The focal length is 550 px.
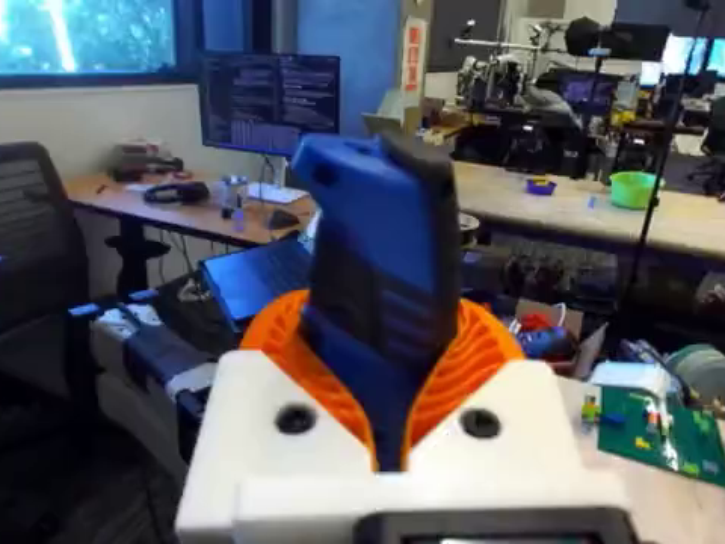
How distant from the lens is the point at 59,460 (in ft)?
6.084

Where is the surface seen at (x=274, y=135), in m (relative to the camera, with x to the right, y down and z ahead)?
(-0.320, -0.497, 2.001)

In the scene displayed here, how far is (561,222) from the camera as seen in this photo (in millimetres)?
2074

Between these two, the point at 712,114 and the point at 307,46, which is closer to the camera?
the point at 307,46

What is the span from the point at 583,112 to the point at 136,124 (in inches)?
146.74

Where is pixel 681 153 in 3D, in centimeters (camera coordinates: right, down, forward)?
(391.6, -145.8, 669.0)

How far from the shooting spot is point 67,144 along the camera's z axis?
2282 mm

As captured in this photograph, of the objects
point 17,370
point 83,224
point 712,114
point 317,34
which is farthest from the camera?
point 712,114

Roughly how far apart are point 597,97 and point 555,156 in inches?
82.93

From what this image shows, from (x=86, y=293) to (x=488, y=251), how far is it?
190.5 centimetres

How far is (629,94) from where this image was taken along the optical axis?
16.779 ft

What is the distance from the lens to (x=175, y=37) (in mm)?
2799

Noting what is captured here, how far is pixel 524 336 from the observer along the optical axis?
3.604 feet

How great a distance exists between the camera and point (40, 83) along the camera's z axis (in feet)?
7.056

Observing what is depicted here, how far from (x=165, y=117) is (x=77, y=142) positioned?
516mm

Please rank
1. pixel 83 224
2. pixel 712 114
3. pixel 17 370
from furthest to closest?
pixel 712 114 > pixel 83 224 > pixel 17 370

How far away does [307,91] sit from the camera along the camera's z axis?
1.888 metres

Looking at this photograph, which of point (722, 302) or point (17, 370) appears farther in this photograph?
point (722, 302)

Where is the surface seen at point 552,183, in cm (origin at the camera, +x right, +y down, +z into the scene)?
(86.2, -40.3, 249.7)

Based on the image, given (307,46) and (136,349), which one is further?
(307,46)

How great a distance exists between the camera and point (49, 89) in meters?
2.186

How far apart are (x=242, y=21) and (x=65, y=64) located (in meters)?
1.123

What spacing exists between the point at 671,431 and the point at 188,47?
109.62 inches
